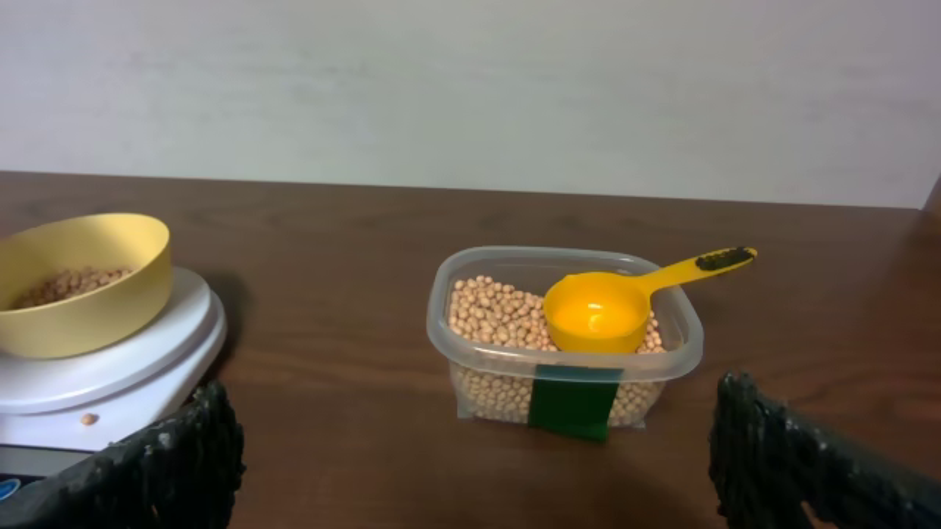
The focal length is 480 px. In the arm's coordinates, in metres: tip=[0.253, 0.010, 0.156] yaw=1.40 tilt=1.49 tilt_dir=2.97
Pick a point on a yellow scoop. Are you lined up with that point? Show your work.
Yellow scoop: at (596, 303)
Where the gripper would land, going straight down: below the image
Error right in the image ≈ 0.082 m
Error up in the image ≈ 0.185 m
Image right, in the arm's axes = (cos(yaw), sin(yaw)) = (cos(1.40), sin(1.40)) = (0.170, 0.985)
Image up, in the arm's axes = (-sin(yaw), cos(yaw)) = (-0.985, 0.170)
Move = error right · image right + error up · image up = 0.082 · (0.170, 0.985) + 0.185 · (-0.985, 0.170) = (-0.168, 0.112) m
Target = tip + move = (0.253, 0.010) + (-0.168, 0.112) = (0.085, 0.122) m
Distance to move = √((-0.168)² + 0.112²) = 0.202 m
Lined up (within 0.02 m)? 0.202 ≥ 0.02, so no
